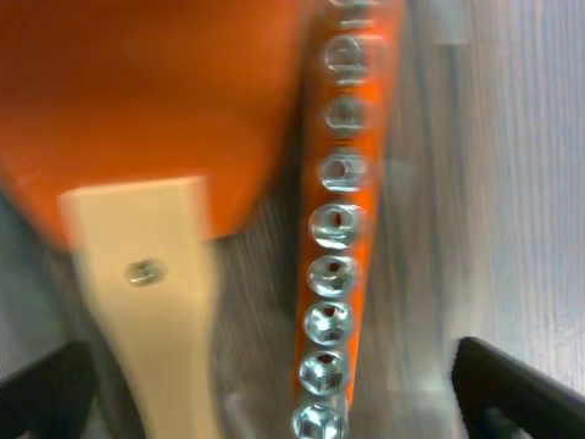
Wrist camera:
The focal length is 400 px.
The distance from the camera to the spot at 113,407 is 14.4 cm.
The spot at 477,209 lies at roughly 12.4 cm from the camera.
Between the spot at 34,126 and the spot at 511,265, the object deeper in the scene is the spot at 511,265.
